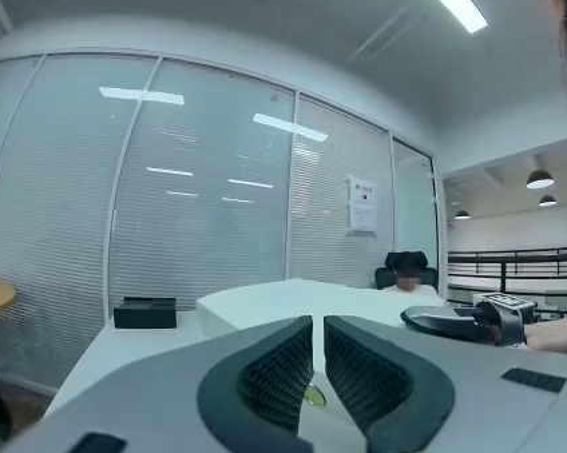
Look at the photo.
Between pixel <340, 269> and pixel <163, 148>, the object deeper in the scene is pixel <340, 269>.
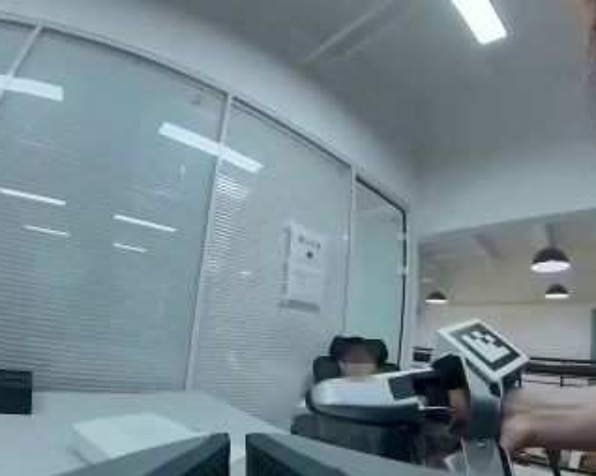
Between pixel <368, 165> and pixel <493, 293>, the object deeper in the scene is pixel <493, 293>.
